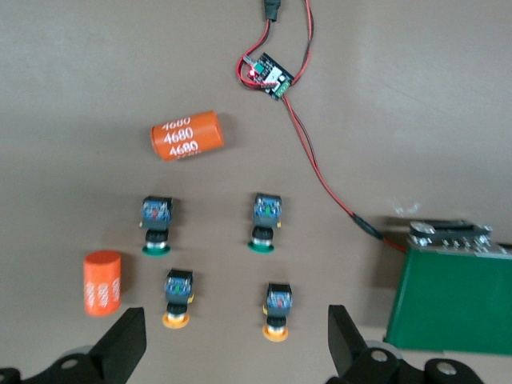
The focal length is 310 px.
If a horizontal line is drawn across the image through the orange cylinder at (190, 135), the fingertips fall below it.
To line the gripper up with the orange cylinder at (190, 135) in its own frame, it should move 7.0 centimeters left and 11.5 centimeters up.
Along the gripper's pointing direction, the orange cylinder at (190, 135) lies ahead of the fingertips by 21.4 centimeters.
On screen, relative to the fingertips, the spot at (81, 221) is higher.
